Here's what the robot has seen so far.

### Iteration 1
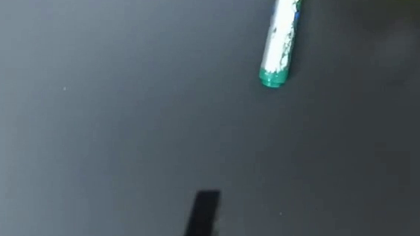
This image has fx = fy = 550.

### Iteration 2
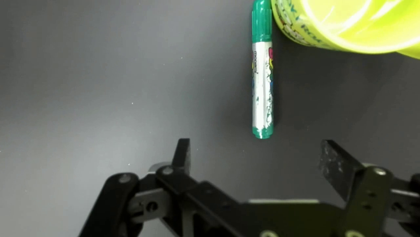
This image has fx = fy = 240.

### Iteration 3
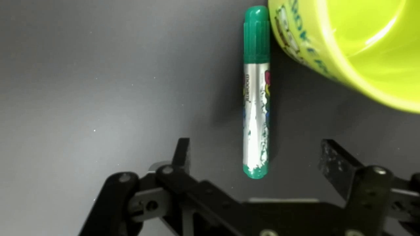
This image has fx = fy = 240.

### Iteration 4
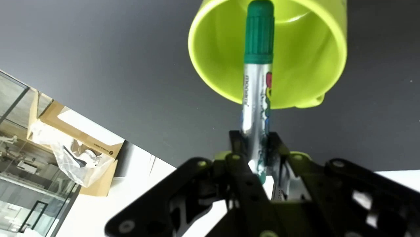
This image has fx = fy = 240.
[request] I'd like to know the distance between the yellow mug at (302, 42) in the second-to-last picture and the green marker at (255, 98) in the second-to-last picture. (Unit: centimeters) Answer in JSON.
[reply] {"answer_cm": 6.6}
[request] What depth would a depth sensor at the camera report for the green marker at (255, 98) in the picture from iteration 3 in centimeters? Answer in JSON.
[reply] {"answer_cm": 16.0}
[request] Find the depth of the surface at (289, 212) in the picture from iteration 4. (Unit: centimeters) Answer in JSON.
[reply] {"answer_cm": 9.1}
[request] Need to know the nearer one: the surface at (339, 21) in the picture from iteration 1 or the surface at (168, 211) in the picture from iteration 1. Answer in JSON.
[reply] {"answer": "surface at (339, 21) in the picture from iteration 1"}
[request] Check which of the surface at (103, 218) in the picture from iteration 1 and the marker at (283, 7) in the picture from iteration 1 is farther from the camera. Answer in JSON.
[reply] {"answer": "surface at (103, 218) in the picture from iteration 1"}
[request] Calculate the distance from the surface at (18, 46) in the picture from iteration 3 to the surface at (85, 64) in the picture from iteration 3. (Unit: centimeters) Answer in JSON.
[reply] {"answer_cm": 5.0}
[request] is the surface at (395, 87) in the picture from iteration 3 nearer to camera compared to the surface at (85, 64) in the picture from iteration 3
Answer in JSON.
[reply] {"answer": true}
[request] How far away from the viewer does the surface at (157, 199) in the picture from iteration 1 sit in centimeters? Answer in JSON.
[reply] {"answer_cm": 43.5}
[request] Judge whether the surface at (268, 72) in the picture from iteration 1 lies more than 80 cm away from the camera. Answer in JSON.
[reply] {"answer": false}
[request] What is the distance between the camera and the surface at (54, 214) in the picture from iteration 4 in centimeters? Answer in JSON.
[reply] {"answer_cm": 400.6}
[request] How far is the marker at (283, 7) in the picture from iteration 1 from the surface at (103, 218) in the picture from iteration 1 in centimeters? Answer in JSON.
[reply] {"answer_cm": 22.0}
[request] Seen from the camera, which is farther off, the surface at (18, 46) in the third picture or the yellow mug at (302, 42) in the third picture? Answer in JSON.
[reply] {"answer": "surface at (18, 46) in the third picture"}
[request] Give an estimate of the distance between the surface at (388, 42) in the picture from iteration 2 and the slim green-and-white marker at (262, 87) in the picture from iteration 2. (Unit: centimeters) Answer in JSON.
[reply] {"answer_cm": 9.6}
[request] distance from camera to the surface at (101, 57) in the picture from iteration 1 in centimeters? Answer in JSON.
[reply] {"answer_cm": 40.1}
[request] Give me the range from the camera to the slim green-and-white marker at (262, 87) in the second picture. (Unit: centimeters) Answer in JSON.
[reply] {"answer_cm": 20.9}
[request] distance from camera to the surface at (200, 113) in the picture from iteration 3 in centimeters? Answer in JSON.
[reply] {"answer_cm": 18.6}
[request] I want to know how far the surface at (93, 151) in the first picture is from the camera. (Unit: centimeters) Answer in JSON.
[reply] {"answer_cm": 42.7}
